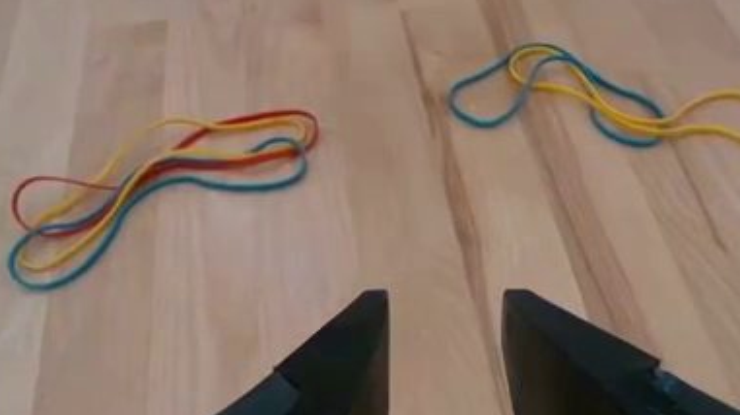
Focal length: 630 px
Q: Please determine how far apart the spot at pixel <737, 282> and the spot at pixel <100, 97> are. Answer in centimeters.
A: 33.6
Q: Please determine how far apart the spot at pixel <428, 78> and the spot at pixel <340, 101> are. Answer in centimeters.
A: 5.0
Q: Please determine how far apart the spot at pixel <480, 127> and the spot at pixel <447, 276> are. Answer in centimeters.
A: 9.0
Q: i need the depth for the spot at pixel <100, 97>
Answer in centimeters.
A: 35.3
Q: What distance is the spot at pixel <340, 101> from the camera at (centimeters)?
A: 34.3
